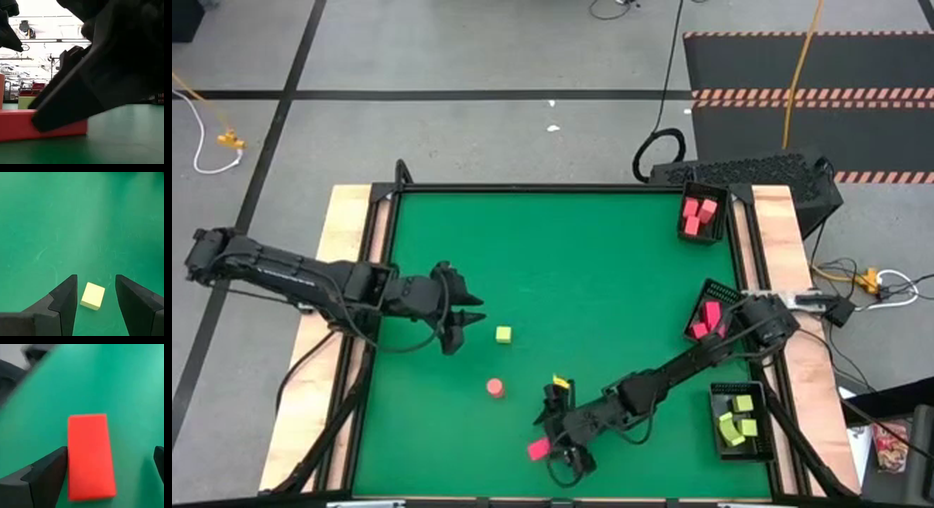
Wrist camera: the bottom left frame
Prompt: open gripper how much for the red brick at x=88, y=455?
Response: ~1.1 inches

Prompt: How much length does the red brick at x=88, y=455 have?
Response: ~2.2 inches

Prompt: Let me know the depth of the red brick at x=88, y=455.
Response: ~3.8 inches

